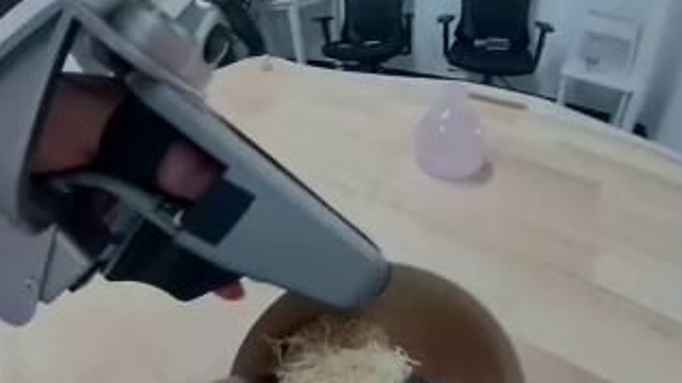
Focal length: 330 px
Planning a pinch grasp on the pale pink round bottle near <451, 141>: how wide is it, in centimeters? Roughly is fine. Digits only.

7

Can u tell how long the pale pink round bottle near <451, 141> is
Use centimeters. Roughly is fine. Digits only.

10

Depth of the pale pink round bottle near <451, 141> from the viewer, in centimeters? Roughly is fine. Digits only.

32

